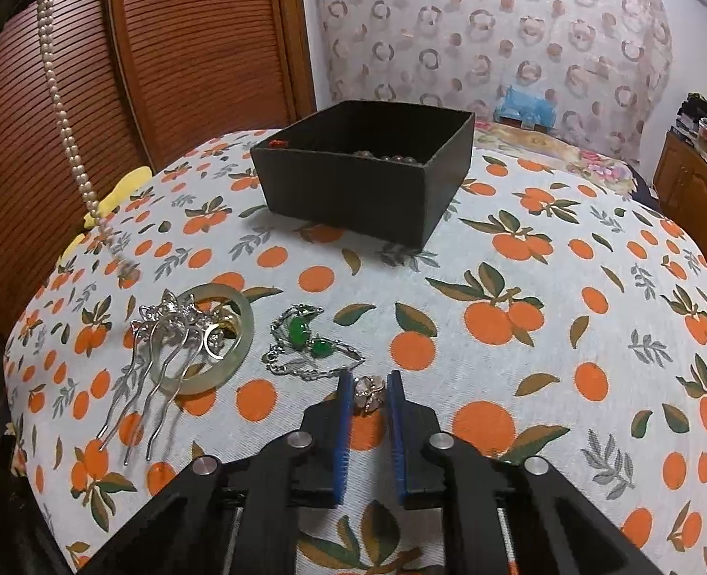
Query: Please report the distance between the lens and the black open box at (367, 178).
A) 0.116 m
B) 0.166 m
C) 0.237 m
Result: B) 0.166 m
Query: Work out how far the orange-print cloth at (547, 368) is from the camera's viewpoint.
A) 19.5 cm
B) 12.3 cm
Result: B) 12.3 cm
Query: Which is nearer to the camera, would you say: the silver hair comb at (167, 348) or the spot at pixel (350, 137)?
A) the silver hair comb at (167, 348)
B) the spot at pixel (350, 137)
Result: A) the silver hair comb at (167, 348)
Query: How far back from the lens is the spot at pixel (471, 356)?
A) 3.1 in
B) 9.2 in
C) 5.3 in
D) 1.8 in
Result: C) 5.3 in
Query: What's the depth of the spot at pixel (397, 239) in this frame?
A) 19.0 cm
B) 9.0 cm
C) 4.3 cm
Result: A) 19.0 cm
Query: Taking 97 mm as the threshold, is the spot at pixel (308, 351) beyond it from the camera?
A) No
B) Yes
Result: B) Yes
